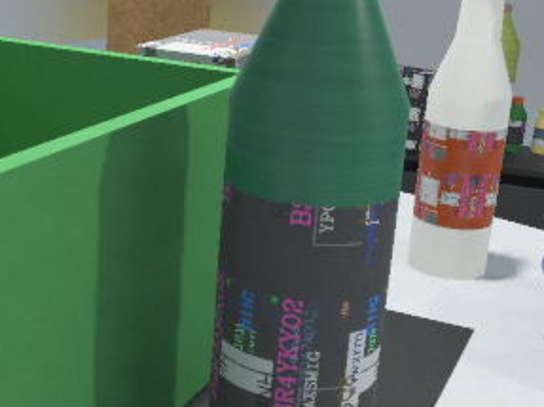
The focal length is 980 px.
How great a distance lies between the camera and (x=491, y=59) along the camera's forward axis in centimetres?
70.8

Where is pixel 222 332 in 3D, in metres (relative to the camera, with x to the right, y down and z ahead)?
(-0.022, 0.056, 0.426)

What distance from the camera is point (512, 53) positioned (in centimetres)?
203.3

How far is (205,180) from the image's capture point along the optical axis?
1.643 feet

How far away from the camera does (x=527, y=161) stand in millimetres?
2070

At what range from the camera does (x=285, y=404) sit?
415 mm

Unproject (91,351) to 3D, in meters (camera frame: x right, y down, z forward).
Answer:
(-0.078, 0.064, 0.417)

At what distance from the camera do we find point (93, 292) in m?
0.409

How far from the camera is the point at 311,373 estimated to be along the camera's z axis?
41.1cm

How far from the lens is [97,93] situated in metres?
0.586

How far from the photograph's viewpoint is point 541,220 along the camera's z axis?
193.3 cm

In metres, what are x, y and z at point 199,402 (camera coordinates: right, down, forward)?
(-0.040, 0.109, 0.534)
